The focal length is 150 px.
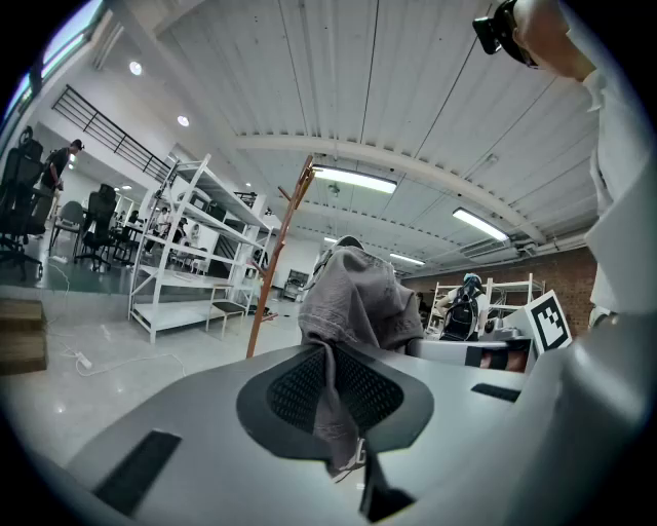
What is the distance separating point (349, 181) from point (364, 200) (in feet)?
3.796

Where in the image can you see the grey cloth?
(355,297)

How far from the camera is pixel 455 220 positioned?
2.643 meters

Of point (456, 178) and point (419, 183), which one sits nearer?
point (456, 178)

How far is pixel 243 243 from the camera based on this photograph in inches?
122.46

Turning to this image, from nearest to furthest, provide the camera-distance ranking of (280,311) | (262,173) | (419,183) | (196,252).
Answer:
1. (196,252)
2. (419,183)
3. (262,173)
4. (280,311)

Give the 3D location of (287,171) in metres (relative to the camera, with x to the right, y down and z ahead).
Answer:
(-0.817, -1.828, 2.706)

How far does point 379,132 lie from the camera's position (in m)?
1.489

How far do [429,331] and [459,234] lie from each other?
10.269 ft

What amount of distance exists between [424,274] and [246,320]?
6118 mm

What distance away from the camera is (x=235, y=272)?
301.7cm

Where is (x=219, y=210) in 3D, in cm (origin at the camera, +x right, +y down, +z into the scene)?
(-143.8, -71.3, 171.1)

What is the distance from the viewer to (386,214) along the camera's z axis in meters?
3.379

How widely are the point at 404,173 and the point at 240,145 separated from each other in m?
2.606

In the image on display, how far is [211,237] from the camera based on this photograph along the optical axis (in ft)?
13.953

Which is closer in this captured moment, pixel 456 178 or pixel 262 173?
pixel 456 178

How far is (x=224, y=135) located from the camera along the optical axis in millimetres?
1705

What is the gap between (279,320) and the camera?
11.081 feet
